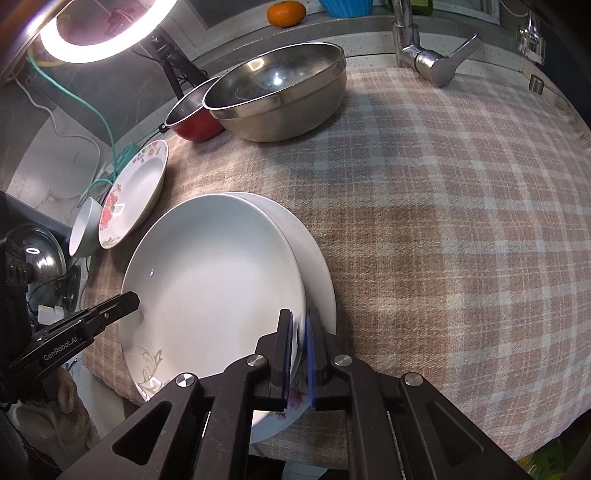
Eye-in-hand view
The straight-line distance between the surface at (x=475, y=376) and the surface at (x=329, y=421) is 107 mm.
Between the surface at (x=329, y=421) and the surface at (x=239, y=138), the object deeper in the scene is the surface at (x=239, y=138).
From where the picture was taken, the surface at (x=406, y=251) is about 146 mm away.
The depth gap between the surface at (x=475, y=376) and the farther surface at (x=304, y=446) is 22 mm.
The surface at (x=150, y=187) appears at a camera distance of 280 mm.
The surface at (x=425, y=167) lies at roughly 157 mm from the camera.
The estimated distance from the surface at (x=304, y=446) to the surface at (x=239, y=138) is 313 mm.
